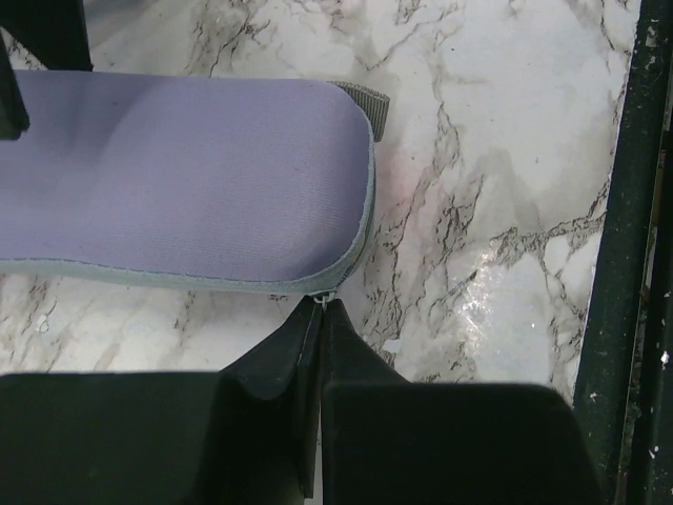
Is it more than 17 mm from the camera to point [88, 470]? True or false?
True.

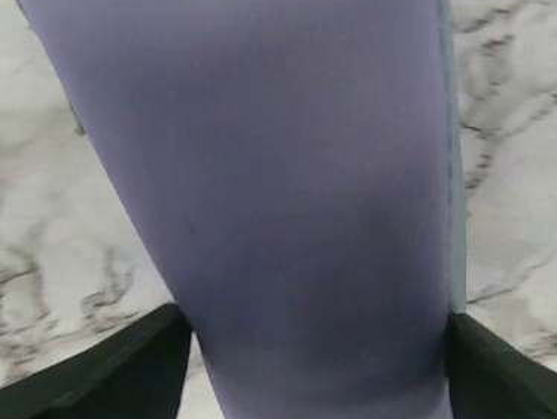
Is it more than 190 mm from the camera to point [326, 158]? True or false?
False.

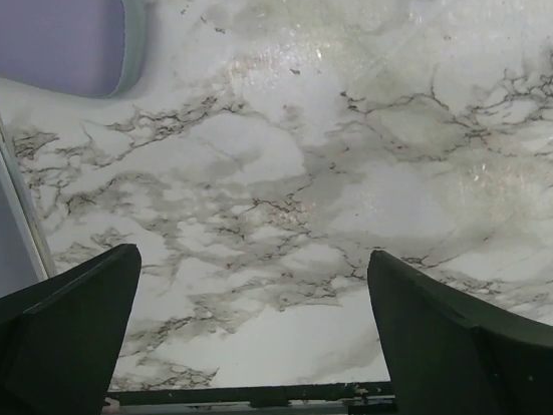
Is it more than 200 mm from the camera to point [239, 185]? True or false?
True.

